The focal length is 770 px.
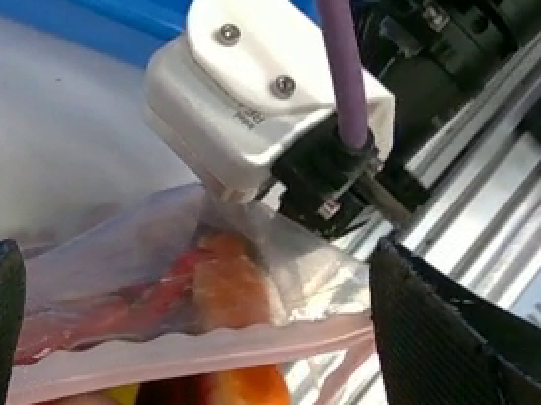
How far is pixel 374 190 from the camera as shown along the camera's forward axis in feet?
0.777

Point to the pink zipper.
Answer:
(158, 356)

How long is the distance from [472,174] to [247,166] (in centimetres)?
41.3

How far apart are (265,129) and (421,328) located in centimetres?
7.7

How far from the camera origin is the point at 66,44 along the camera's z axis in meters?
0.491

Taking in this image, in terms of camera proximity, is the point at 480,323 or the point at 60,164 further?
the point at 60,164

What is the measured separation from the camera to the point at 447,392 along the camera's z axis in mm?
109

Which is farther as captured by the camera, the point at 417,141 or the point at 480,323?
the point at 417,141

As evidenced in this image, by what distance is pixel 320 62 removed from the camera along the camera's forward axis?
18.4 cm

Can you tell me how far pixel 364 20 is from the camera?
9.47 inches

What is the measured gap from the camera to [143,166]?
0.491m

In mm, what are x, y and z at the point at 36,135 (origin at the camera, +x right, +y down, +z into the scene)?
(-148, -43, 473)

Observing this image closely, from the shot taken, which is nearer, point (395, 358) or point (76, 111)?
point (395, 358)

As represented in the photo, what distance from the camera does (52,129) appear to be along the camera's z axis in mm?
477

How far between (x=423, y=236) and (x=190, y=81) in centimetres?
38.7

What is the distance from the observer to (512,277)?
1.836ft

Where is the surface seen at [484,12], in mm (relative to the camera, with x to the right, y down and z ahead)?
(66, -59, 240)

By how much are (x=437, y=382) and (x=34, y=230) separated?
1.270 ft
